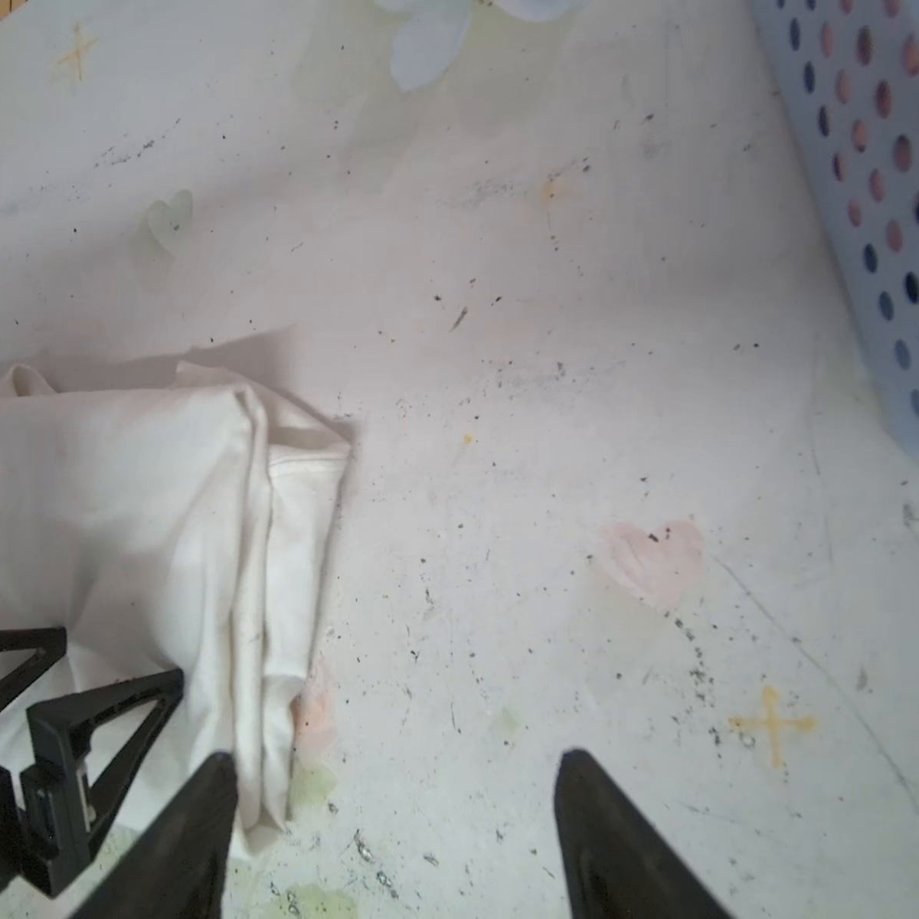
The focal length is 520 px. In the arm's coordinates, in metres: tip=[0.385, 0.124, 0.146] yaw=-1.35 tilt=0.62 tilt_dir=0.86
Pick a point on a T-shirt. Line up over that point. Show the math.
T-shirt: at (153, 492)
Where the gripper would land: (515, 618)
Error right in the image ≈ -0.177 m
Error up in the image ≈ 0.050 m
Image right, in the arm's axes = (cos(yaw), sin(yaw)) = (cos(-1.35), sin(-1.35)) = (0.219, -0.976)
Image up, in the arm's axes = (-sin(yaw), cos(yaw)) = (0.976, 0.219)
Move = error right × image right + error up × image up = -0.177 × (0.219, -0.976) + 0.050 × (0.976, 0.219) = (0.010, 0.184) m
Goal = tip + move = (0.385, 0.124) + (0.010, 0.184) = (0.395, 0.308) m
Length of the move = √(0.010² + 0.184²) = 0.184 m
Lined up before moving (within 0.02 m)? 0.184 ≥ 0.02, so no
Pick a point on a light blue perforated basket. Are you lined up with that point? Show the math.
Light blue perforated basket: at (917, 238)
Where the gripper would land: (515, 618)
Error right in the image ≈ 0.111 m
Error up in the image ≈ 0.111 m
Image right, in the arm's axes = (cos(yaw), sin(yaw)) = (cos(-1.35), sin(-1.35)) = (0.219, -0.976)
Image up, in the arm's axes = (-sin(yaw), cos(yaw)) = (0.976, 0.219)
Move = error right × image right + error up × image up = 0.111 × (0.219, -0.976) + 0.111 × (0.976, 0.219) = (0.133, -0.084) m
Goal = tip + move = (0.385, 0.124) + (0.133, -0.084) = (0.518, 0.040) m
Length of the move = √(0.133² + (-0.084)²) = 0.157 m
Lined up (within 0.02 m)? 0.157 ≥ 0.02, so no
